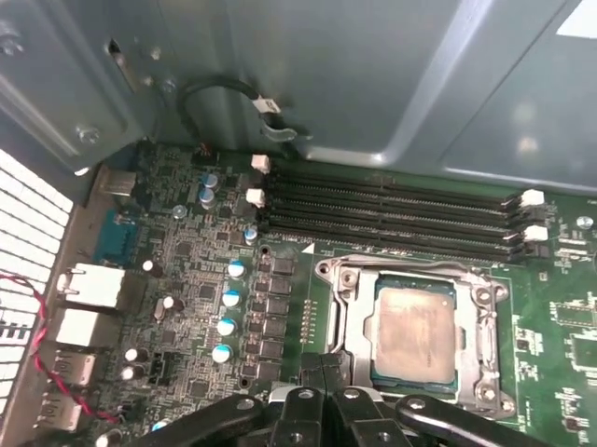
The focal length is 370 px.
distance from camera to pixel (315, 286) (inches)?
About 7.6 inches from the camera.
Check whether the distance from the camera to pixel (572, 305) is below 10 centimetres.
No
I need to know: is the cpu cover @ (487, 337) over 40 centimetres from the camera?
No
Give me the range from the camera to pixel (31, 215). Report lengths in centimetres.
The depth is 13.8 centimetres.
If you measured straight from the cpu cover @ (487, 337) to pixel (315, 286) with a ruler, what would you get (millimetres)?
My estimate is 88 millimetres.
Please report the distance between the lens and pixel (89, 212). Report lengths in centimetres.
It's 17.3 centimetres away.
